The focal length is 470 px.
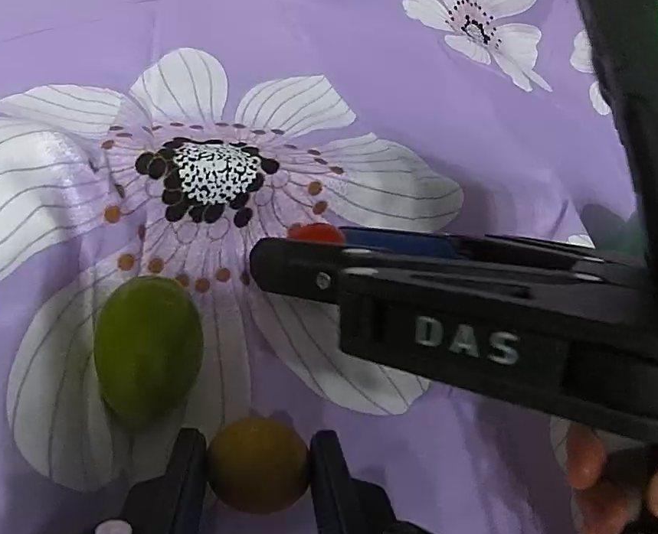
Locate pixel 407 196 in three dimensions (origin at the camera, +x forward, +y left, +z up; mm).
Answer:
(203, -35, 31)

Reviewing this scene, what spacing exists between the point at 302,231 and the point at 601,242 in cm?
27.0

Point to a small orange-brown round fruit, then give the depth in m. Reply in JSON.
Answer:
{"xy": [256, 465], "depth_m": 0.103}

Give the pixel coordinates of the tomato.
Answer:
[314,232]

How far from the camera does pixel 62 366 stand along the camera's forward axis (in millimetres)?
104

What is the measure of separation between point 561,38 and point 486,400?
2.053ft

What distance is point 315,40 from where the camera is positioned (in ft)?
1.041

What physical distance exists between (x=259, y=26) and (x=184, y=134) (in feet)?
0.551

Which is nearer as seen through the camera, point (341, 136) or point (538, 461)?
point (538, 461)

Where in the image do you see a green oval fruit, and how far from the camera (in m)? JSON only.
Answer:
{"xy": [148, 358], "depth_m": 0.115}

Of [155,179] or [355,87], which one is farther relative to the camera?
[355,87]

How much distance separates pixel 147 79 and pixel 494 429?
0.768 feet

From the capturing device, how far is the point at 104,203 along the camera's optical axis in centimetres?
13.8

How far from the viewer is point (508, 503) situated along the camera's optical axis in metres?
0.162

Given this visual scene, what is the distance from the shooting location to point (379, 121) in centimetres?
27.0

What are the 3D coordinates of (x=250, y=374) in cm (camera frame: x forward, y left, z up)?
(15.3, 2.6, -3.6)

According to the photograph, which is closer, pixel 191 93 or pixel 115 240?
pixel 115 240

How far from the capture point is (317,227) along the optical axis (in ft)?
0.591

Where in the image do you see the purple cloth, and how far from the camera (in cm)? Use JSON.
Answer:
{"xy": [32, 17], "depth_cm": 22.5}

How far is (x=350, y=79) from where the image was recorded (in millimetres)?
294

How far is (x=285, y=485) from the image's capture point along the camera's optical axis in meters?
0.104
